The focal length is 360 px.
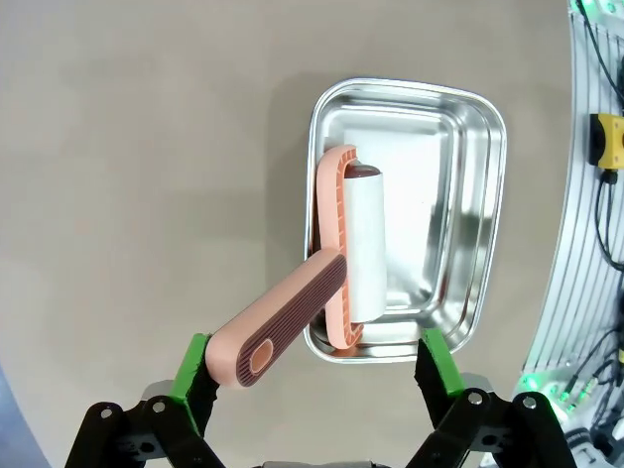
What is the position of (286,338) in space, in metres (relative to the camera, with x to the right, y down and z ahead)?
(-0.011, 0.044, 0.149)

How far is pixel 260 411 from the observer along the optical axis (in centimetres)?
31.3

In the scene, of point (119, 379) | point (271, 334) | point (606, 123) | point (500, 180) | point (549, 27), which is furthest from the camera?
point (606, 123)

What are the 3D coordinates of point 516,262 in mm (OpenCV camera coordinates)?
(186, 25, 291)

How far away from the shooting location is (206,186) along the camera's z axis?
25.5 cm

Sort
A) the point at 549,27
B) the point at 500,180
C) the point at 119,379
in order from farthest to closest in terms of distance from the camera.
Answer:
the point at 119,379
the point at 549,27
the point at 500,180

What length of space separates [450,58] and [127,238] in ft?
0.945

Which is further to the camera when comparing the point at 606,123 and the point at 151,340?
the point at 606,123

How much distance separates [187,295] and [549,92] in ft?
1.163

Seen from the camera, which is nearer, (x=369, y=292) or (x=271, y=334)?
(x=271, y=334)

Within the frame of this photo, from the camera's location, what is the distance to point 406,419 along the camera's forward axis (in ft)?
1.085

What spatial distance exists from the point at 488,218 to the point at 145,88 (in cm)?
26.0

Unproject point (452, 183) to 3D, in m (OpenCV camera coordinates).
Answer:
(0.109, -0.039, 0.263)

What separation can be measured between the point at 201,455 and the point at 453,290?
24.1 cm

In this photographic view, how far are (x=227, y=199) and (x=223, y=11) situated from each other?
0.141 metres

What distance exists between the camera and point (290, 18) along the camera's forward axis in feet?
0.744

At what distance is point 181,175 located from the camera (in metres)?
0.251

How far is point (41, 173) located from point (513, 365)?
1.600 feet

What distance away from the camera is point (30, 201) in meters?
0.243

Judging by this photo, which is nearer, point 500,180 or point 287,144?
point 500,180

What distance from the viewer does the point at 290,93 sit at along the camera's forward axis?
0.242 meters

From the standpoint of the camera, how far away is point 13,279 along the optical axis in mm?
258

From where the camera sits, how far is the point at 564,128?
0.261 m
